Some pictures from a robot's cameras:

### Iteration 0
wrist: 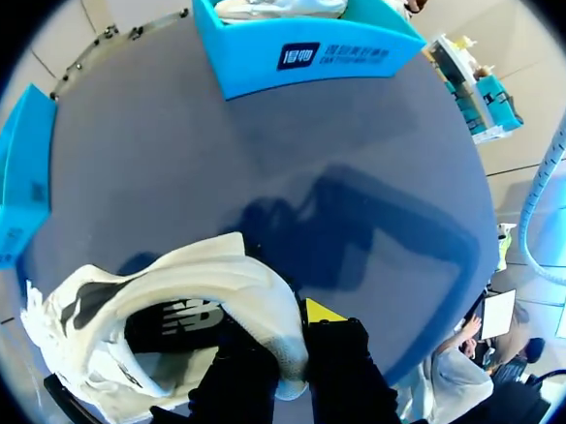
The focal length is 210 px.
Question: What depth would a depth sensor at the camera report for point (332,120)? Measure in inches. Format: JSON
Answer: {"estimate_in": 11.8}


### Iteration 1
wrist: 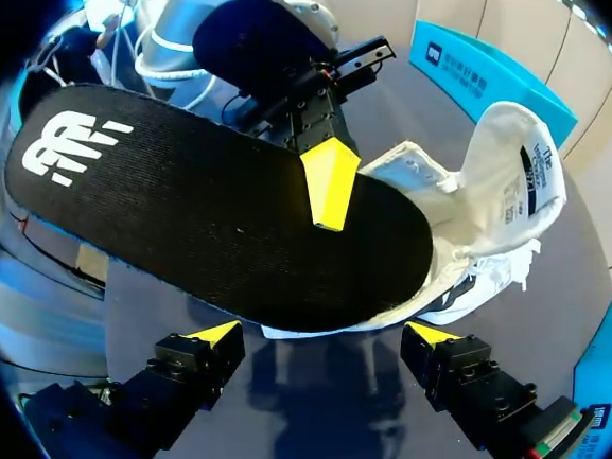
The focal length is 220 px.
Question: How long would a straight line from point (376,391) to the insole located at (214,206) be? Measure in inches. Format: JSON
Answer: {"estimate_in": 7.3}

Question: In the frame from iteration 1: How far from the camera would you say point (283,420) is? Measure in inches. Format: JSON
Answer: {"estimate_in": 5.5}

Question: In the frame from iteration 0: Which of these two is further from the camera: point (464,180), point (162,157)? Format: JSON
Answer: {"estimate": "point (464,180)"}

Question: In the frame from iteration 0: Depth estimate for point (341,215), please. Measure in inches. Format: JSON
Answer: {"estimate_in": 11.3}

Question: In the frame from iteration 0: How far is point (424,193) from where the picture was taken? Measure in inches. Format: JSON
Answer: {"estimate_in": 12.8}

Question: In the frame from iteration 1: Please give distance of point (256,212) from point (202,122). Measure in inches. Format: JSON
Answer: {"estimate_in": 1.7}

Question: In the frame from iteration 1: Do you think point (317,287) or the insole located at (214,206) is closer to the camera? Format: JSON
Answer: {"estimate": "insole located at (214,206)"}

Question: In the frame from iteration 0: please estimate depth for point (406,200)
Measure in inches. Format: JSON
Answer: {"estimate_in": 12.3}

